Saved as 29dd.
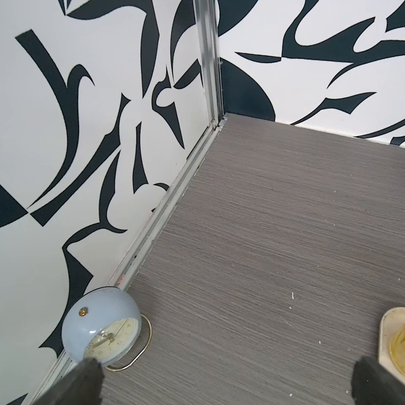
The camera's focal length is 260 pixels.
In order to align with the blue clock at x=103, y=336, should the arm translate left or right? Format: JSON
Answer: {"estimate": "left"}
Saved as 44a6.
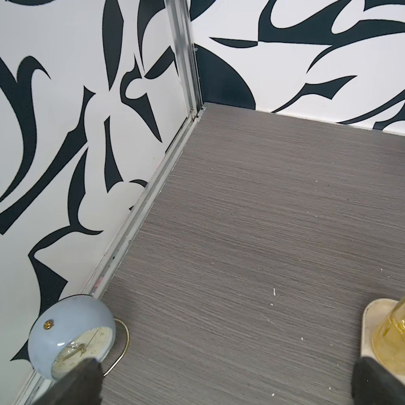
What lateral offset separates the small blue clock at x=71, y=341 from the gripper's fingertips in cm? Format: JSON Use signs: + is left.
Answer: {"left_cm": 15.7}
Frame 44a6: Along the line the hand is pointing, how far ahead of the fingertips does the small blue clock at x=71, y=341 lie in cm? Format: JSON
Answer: {"estimate_cm": 13.4}
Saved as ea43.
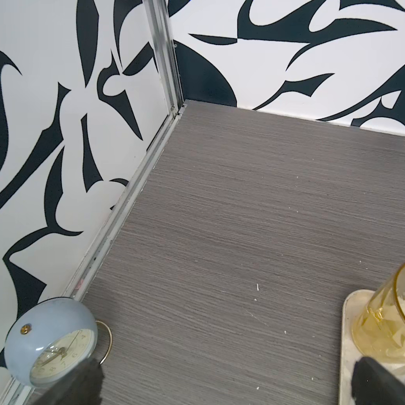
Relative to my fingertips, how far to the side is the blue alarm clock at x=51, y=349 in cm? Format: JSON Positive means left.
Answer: {"left_cm": 17.6}
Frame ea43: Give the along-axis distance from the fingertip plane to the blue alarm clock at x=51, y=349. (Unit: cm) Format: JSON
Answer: {"estimate_cm": 12.9}
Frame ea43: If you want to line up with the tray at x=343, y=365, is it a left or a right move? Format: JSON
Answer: {"estimate": "right"}
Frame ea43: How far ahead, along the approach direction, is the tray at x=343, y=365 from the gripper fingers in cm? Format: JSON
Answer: {"estimate_cm": 15.2}
